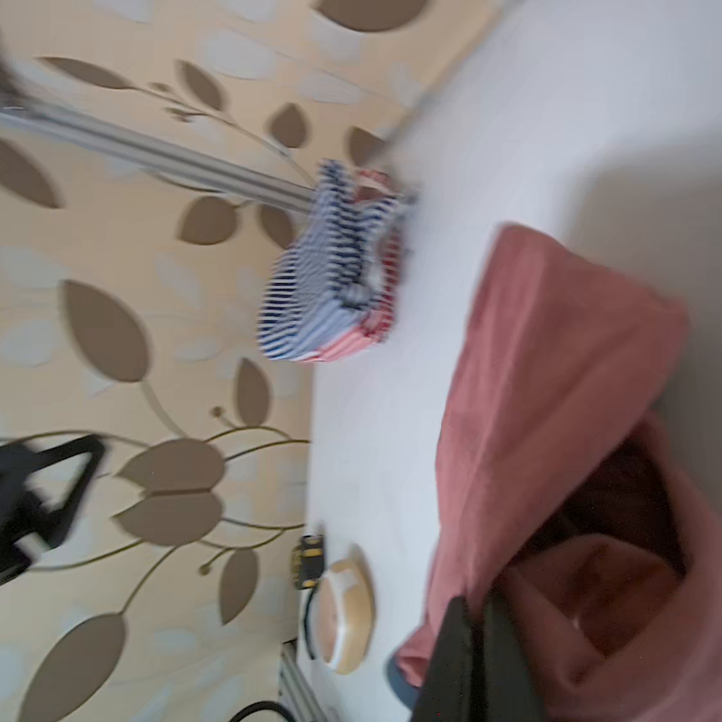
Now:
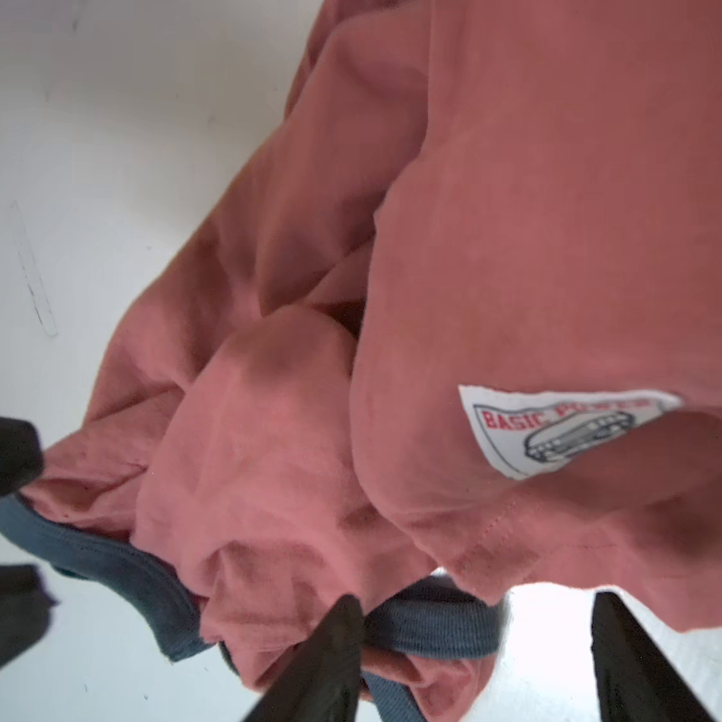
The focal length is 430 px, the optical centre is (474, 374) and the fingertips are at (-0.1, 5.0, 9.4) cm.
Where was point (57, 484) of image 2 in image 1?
[413, 660]
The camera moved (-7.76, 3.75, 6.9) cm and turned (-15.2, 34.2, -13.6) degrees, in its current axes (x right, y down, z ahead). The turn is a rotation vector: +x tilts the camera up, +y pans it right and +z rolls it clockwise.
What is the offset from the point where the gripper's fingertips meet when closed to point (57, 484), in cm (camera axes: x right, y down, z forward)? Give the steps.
Same point in image 1: (413, 660)
Lens distortion: small, but non-square pixels can throw off triangulation
Estimated depth ≈ 18.1 cm
Right of the camera ≈ -17.6 cm
Down from the camera ≈ 4.4 cm
From the fingertips = (right, down, depth) − fingertips = (-17.6, 4.4, 18.1) − (-0.1, 5.0, 9.4) = (-17.5, -0.6, 8.7) cm
Would the fingertips close on that exact spot? no
